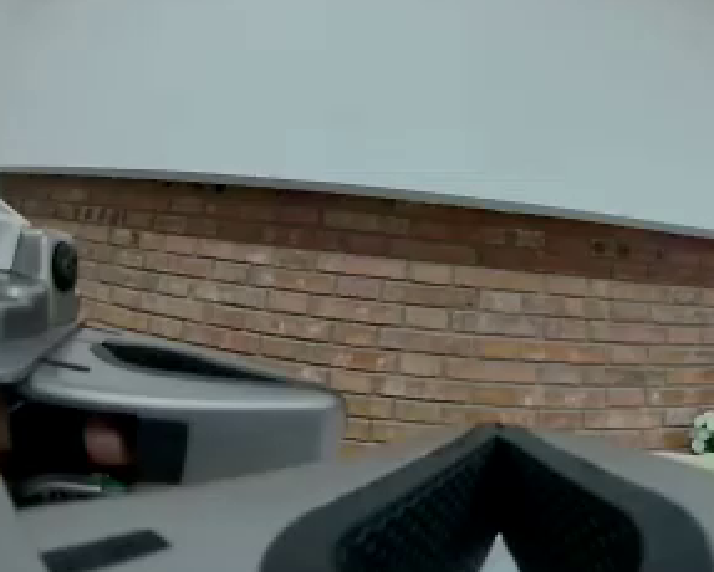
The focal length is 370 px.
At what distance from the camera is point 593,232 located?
2.705 feet

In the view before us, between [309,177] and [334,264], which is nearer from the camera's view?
[309,177]

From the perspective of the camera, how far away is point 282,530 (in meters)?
0.064

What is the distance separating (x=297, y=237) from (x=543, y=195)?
0.620 m

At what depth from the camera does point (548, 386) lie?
833mm

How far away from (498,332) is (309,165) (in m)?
0.595

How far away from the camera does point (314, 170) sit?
865mm

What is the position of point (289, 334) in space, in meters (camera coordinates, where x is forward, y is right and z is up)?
(0.995, -0.169, -0.120)

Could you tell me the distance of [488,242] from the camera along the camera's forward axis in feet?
2.924

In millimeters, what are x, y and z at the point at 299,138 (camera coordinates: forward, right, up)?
(879, -146, 337)

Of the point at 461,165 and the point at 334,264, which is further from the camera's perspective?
the point at 334,264

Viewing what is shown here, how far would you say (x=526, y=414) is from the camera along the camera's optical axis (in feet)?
2.763

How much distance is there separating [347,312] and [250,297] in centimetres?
25.9

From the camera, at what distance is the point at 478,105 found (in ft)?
2.578

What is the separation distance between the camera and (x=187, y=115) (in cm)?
95.8

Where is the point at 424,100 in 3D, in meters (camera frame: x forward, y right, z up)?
(0.817, 0.133, 0.432)

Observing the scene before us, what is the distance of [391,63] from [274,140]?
333 millimetres

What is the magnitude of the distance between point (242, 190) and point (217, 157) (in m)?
0.138

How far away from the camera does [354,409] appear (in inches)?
37.19

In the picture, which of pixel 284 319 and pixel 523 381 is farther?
pixel 284 319

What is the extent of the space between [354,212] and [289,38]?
0.488 meters
